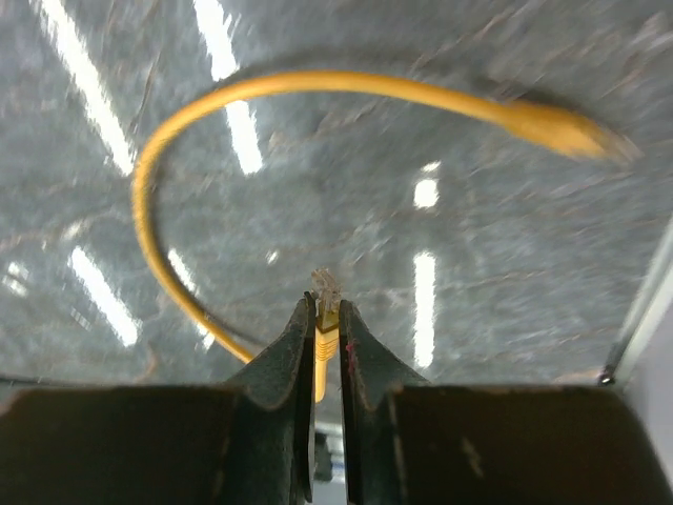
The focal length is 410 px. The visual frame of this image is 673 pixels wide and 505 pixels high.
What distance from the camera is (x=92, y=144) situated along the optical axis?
0.183 m

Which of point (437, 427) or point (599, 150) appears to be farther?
point (599, 150)

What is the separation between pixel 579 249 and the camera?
17.0cm

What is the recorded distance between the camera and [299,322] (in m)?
0.120

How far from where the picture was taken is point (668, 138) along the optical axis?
136mm

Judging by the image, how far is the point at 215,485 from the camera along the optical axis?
4.4 cm

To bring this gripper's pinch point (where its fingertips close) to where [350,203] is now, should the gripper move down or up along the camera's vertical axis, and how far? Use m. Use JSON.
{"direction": "up", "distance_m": 0.042}

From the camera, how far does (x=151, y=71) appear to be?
15.5 cm

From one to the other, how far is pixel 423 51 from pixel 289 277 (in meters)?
0.123

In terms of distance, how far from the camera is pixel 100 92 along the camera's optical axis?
165mm

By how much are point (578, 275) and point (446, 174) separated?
0.252ft

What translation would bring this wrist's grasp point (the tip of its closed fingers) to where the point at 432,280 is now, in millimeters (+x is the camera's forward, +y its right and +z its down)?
(46, 48, -8)

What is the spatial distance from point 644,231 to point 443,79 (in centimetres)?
10.1

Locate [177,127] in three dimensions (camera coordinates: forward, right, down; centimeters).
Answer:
(16.8, -6.5, -5.2)

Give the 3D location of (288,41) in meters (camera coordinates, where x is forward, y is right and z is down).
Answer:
(0.139, -0.016, -0.072)

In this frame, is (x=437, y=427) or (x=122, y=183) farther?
(x=122, y=183)

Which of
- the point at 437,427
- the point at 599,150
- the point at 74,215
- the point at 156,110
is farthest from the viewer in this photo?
the point at 74,215

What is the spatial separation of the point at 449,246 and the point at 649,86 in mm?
87

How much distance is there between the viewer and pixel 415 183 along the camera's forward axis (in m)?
0.165

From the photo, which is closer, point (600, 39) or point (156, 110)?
point (600, 39)

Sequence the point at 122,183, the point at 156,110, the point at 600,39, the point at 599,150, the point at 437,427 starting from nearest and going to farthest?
the point at 437,427 → the point at 600,39 → the point at 599,150 → the point at 156,110 → the point at 122,183

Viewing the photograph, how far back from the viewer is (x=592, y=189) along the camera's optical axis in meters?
0.153

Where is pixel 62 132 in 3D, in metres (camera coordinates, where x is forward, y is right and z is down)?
(0.181, -0.121, -0.054)

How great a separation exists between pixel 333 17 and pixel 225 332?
18.8 centimetres

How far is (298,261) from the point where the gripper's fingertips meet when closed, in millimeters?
60

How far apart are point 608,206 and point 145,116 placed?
18.7cm

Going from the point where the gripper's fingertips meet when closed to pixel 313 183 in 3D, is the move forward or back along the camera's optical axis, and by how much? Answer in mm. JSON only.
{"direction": "forward", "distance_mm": 25}
